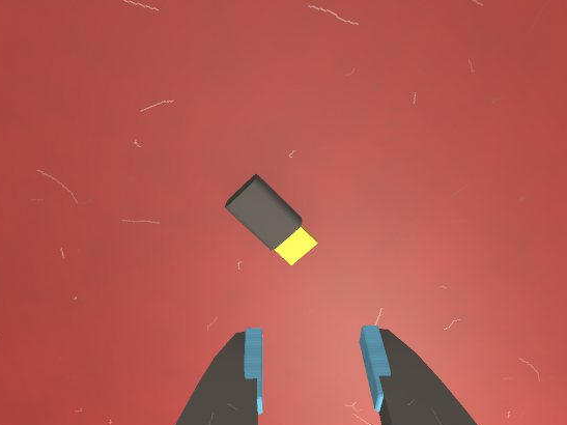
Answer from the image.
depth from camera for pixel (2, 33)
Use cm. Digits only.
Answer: 19.6
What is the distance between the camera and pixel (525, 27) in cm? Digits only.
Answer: 20.6
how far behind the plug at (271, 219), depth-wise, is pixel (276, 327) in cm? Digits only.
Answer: 4.5
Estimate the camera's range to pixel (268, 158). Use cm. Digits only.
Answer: 22.6
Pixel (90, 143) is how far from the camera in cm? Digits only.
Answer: 21.9
